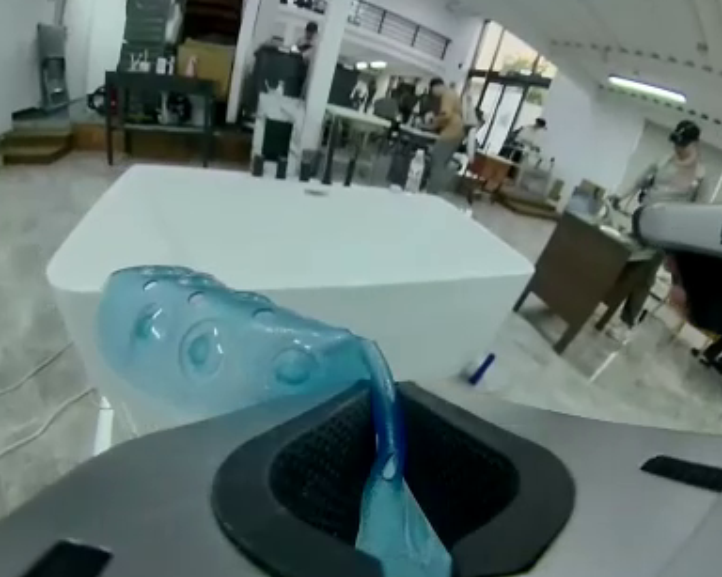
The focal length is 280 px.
[request] Locate the bathtub and estimate the distance from the camera (meters).
[reply] x=314, y=243, 0.77 m
[request] What's the range from the camera to the spot at pixel x=352, y=106?
[reply] Looks like 2.97 m.
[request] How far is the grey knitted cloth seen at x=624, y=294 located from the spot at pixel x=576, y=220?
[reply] I'd need a view that shows the grey knitted cloth, and this one doesn't.
